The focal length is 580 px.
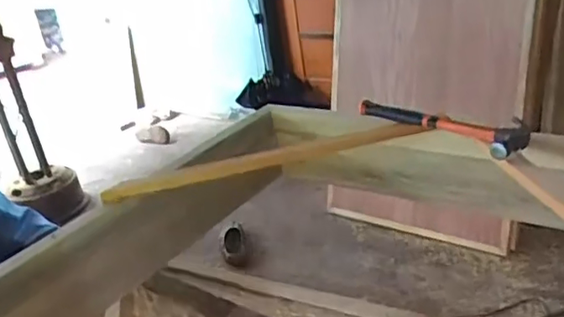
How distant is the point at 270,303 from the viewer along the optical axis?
7.336 ft

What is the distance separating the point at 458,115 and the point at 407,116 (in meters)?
1.243

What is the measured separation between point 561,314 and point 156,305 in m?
1.457

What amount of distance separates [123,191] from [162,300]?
0.202 meters

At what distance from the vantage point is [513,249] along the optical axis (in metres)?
2.226

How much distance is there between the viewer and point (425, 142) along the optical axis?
109.6cm

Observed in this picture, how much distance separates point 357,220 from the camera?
2710 mm

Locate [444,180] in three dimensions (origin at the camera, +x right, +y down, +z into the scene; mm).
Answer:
(324, 44, 1168)

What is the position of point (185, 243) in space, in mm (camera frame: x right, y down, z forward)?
(-208, 182, 1252)

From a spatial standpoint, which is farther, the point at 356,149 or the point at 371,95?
the point at 371,95

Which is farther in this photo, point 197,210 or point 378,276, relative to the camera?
point 378,276

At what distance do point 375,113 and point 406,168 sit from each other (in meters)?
0.136

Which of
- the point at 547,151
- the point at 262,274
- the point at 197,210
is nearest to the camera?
the point at 547,151

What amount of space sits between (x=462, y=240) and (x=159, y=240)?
4.968 ft

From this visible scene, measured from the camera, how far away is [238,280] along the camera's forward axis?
2445 mm

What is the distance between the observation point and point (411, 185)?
1.206 metres

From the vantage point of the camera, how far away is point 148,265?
49.42 inches

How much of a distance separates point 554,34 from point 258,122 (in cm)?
110.8

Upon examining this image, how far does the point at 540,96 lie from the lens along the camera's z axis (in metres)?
1.855

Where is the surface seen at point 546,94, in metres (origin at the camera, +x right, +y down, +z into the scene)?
(0.846, -0.205, 1.866)

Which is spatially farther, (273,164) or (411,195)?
(411,195)

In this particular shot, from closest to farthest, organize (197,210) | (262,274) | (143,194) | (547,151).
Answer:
1. (547,151)
2. (143,194)
3. (197,210)
4. (262,274)

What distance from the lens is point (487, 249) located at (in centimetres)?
230.7
